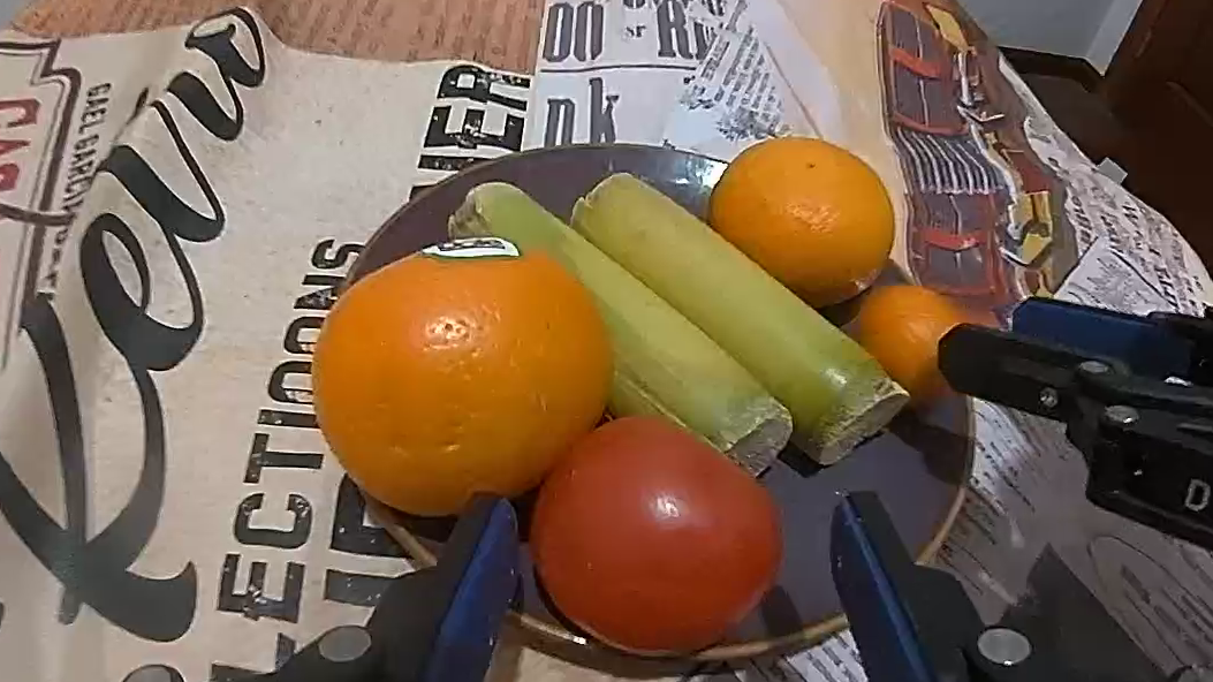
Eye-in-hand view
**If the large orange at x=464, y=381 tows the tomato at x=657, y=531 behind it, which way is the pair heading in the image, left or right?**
Left.

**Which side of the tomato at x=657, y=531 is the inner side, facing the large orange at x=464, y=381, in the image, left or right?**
Left.

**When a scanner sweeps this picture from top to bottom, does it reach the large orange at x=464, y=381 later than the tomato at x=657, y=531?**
No.

